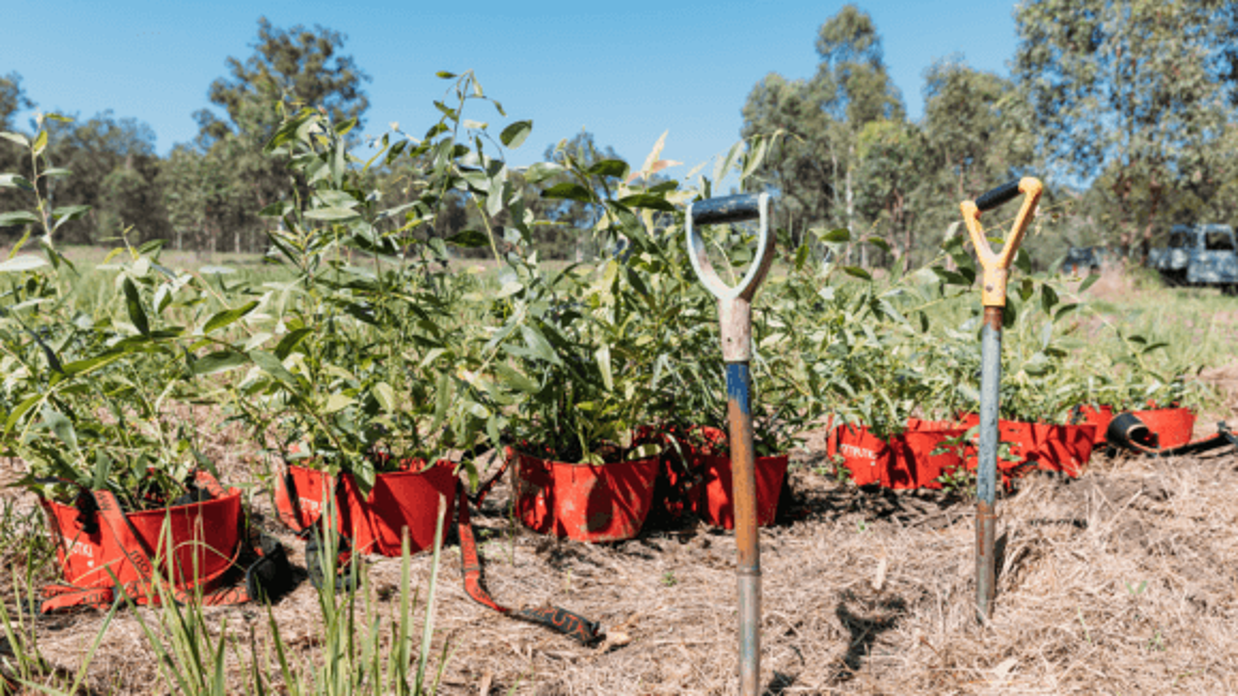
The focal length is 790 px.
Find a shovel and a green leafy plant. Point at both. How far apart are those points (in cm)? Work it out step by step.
Shovel: at (993, 370), depth ≈ 124.7 cm
Green leafy plant: at (374, 304), depth ≈ 135.6 cm
Gap in the image plane ≈ 101.9 cm
Depth gap = 135.6 - 124.7 = 10.9 cm
Distance = √(gap in the image plane² + depth gap²) = √(101.9² + 10.9²) = 102.5 cm
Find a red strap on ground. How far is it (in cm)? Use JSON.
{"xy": [485, 598], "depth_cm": 130.9}
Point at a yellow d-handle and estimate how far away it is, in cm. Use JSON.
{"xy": [1010, 242], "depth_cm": 121.3}
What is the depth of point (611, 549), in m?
1.556
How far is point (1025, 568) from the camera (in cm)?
141.0
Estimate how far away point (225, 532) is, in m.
1.313
